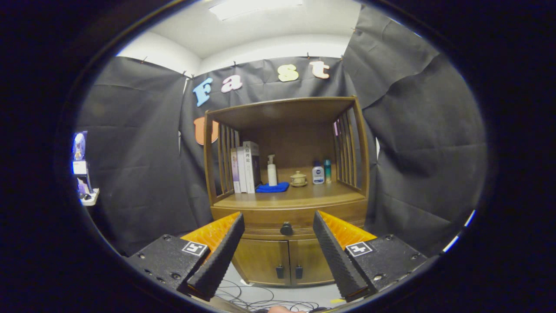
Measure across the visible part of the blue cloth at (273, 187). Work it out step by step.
Real size ≈ 15.3 cm
Endpoints: (255, 190), (288, 186)
Apparent size = √((288 − 255)² + (190 − 186)²) = 33 px
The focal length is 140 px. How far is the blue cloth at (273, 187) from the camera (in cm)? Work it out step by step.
Depth = focal length × real size ÷ apparent size = 140 × 15.3 ÷ 33 = 64.9 cm
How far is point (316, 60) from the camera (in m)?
1.214
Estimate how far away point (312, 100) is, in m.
0.435
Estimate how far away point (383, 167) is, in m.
0.853
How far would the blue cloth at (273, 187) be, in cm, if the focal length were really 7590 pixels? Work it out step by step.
Depth = focal length × real size ÷ apparent size = 7590 × 15.3 ÷ 33 = 3519.0 cm
